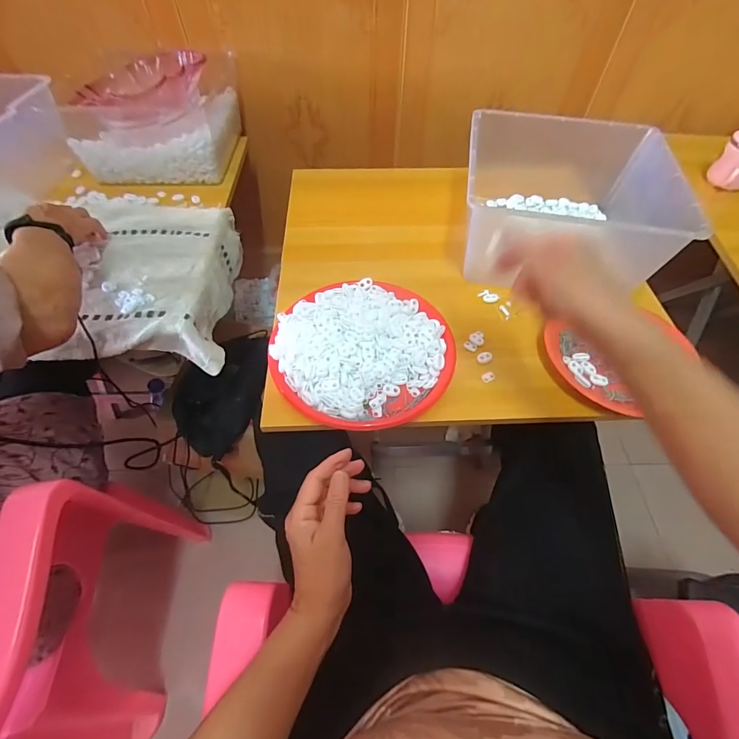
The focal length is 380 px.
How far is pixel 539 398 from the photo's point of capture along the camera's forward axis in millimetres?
492

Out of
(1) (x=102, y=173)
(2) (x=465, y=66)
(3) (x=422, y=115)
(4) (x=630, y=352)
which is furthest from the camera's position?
(3) (x=422, y=115)

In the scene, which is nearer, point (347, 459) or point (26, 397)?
point (347, 459)

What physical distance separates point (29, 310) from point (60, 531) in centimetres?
25.0

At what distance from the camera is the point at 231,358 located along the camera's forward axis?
0.755m

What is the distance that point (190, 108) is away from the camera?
2.282ft

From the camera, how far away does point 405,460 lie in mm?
965

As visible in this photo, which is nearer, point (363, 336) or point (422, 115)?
point (363, 336)

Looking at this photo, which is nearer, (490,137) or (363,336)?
(363,336)

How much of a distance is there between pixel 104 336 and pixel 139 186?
13.99 inches

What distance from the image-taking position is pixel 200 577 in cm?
78.5

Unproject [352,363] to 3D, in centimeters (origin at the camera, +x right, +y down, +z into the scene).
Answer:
(-2.2, -0.7, 47.8)

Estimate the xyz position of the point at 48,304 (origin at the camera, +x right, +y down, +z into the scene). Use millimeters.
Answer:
(-307, -62, 360)

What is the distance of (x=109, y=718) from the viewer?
0.582 metres

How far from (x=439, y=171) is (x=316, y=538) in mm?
708

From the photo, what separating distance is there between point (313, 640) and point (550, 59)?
1.087 metres

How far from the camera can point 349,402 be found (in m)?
0.459

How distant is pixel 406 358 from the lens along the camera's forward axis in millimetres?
496

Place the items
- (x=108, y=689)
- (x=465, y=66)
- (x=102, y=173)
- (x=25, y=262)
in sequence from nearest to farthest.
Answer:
(x=25, y=262) → (x=108, y=689) → (x=102, y=173) → (x=465, y=66)

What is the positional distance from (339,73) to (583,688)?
1065 mm

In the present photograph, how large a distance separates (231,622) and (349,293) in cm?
40.6

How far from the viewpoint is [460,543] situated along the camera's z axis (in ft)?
1.892

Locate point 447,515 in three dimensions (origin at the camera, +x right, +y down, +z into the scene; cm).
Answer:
(17.6, 32.9, 84.7)
